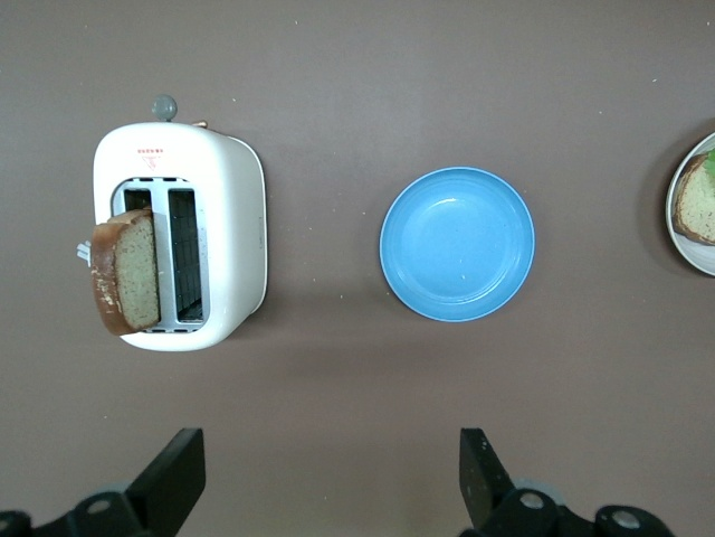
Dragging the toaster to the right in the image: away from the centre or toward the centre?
Toward the centre

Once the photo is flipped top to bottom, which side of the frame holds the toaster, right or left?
Left

